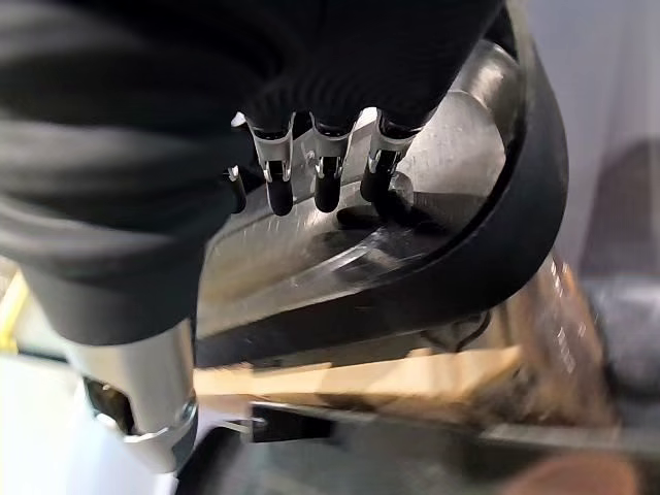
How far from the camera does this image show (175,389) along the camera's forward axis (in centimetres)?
8.7

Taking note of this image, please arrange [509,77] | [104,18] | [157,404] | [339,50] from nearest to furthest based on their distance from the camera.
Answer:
[104,18] < [339,50] < [157,404] < [509,77]

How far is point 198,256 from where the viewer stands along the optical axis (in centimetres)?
7.2

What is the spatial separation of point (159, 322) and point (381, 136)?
0.307ft

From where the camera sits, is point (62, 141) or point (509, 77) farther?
point (509, 77)

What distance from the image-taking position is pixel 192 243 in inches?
2.64

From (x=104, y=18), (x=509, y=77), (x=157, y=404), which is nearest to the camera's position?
(x=104, y=18)

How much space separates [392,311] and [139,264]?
0.10 meters

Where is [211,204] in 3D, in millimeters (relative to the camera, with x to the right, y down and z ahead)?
(-21, -12, 66)

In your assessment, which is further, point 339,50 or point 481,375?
point 481,375

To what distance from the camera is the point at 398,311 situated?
0.14 metres

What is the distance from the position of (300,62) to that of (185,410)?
0.308ft

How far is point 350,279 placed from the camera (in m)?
0.15

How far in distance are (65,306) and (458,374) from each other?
0.14 m

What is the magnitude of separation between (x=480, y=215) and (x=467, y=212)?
29mm

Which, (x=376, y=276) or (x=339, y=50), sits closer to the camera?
(x=339, y=50)

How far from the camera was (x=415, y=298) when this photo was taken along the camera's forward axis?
0.13 m

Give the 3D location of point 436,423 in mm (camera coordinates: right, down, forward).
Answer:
(61, 79, 163)

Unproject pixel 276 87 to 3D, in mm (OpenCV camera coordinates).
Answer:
(-8, -37, 68)

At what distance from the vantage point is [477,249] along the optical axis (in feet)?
0.39

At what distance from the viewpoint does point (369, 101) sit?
0.249ft

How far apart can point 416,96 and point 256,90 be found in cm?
3.8

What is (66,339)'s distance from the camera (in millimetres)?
72
